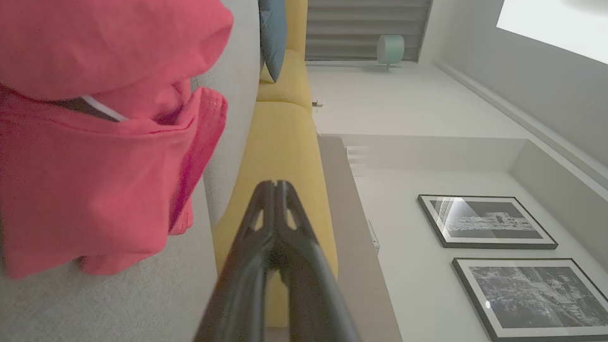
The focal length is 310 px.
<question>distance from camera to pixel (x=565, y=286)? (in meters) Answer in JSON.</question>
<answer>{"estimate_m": 1.52}</answer>
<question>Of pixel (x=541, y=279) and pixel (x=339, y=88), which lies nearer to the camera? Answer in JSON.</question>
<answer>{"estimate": "pixel (x=541, y=279)"}</answer>
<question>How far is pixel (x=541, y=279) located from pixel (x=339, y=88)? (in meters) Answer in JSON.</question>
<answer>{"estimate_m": 2.02}</answer>
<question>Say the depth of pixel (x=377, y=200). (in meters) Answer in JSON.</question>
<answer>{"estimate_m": 1.99}</answer>
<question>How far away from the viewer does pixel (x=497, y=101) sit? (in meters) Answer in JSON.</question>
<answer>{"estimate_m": 2.70}</answer>
